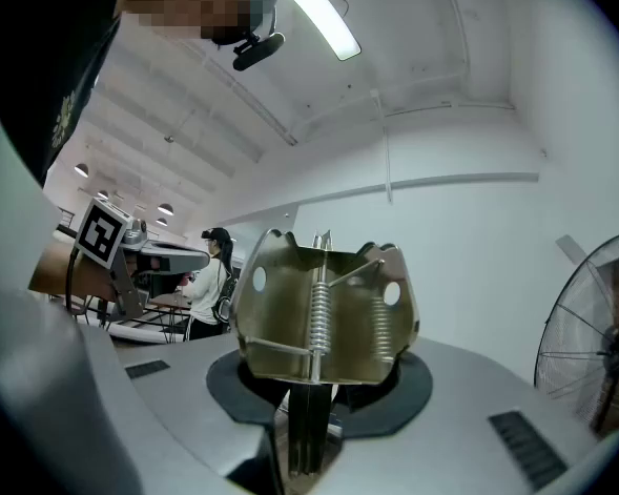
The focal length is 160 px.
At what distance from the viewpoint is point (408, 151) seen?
1.181m

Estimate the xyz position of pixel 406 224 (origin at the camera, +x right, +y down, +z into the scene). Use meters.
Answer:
(0.724, -0.173, 1.061)

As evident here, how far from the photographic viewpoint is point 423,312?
806 mm

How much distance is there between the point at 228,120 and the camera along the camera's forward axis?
2595 millimetres

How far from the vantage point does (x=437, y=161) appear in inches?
38.42

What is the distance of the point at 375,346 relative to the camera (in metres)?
0.078

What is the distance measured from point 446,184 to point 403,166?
40.7 cm

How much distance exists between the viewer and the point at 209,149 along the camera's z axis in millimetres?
3589

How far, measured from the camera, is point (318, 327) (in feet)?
0.313

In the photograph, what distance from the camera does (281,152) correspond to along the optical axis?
2.888 meters

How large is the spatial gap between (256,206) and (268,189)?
1.131ft

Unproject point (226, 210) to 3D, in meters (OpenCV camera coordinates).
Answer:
(-2.041, -0.889, 3.631)

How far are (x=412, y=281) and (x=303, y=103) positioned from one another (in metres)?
2.654

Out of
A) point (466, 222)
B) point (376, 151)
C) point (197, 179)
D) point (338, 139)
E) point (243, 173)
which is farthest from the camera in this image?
point (197, 179)

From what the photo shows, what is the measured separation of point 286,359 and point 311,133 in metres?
2.988

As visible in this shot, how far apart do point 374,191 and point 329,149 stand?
1.065 metres

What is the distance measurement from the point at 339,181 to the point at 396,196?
0.636 m

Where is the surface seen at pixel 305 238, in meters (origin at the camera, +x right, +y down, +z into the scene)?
(-0.045, -0.100, 1.683)

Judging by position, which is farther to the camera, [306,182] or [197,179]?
[197,179]

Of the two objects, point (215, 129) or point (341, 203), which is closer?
point (341, 203)

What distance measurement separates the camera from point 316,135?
7.449 ft

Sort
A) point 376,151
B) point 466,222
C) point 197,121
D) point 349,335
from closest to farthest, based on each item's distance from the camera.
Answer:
1. point 349,335
2. point 466,222
3. point 376,151
4. point 197,121

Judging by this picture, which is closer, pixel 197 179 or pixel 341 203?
pixel 341 203
